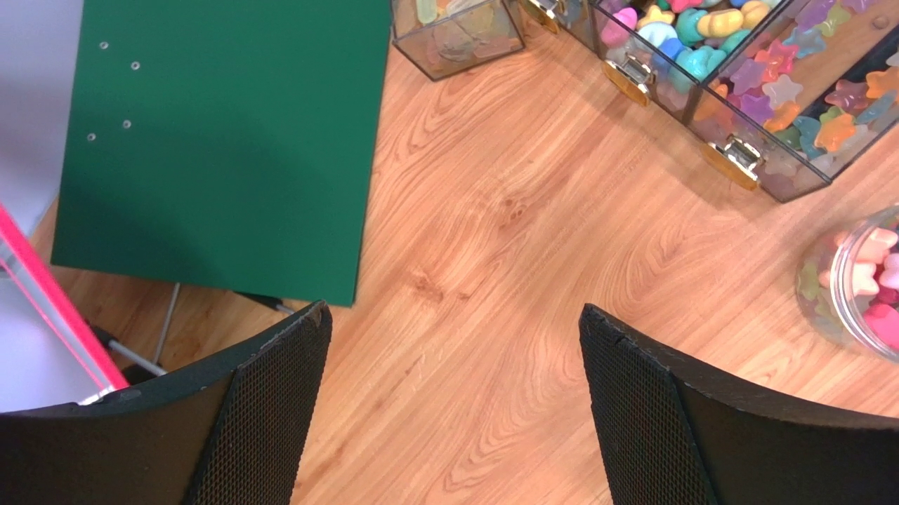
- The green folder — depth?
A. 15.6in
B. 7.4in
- A
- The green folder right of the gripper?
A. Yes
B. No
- B
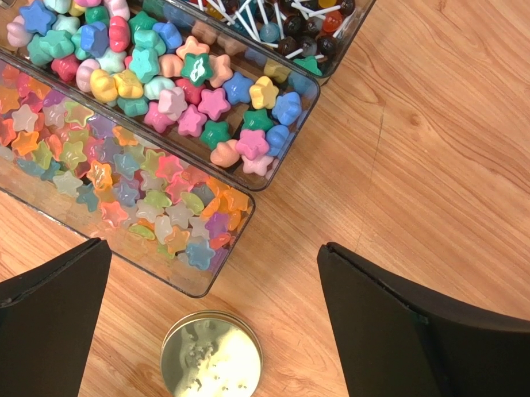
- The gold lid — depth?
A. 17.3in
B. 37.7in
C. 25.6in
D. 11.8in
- D
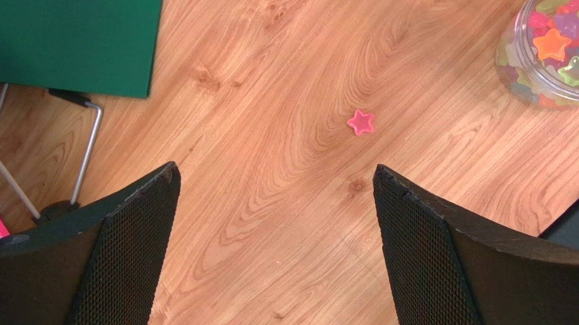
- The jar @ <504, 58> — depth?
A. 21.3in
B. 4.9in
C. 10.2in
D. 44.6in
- C
